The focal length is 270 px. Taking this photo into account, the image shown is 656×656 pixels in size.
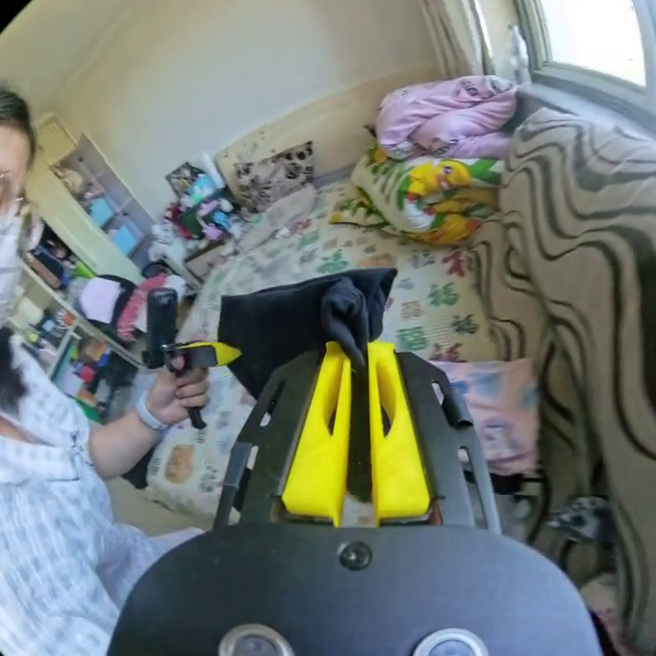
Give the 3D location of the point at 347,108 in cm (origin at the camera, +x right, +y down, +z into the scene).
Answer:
(7.5, -132.7, 132.3)

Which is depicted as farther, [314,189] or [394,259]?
[314,189]

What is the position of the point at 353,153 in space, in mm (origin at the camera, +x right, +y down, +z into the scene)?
(131, -1116, 1517)

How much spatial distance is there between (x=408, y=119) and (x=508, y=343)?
2.404 feet

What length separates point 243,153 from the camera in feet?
5.516

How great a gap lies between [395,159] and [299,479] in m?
1.010

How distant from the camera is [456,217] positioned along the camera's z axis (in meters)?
0.705

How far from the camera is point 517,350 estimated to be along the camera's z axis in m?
0.449

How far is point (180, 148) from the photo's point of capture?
1734 millimetres

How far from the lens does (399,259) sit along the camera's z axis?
2.845ft

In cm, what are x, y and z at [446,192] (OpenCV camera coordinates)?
(32.7, -39.6, 66.9)

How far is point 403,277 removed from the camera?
31.69 inches

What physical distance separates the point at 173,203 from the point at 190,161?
362 millimetres

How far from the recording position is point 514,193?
444 millimetres

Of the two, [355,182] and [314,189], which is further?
[314,189]

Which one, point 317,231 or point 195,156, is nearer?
point 317,231

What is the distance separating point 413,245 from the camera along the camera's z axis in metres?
0.887

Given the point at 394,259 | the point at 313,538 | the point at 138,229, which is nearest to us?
the point at 313,538

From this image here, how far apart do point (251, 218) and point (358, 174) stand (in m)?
0.906

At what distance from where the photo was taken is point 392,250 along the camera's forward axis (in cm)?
91.7

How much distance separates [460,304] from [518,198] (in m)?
0.310

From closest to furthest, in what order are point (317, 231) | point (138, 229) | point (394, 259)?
point (394, 259)
point (317, 231)
point (138, 229)

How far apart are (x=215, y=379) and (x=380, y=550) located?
3.075 ft
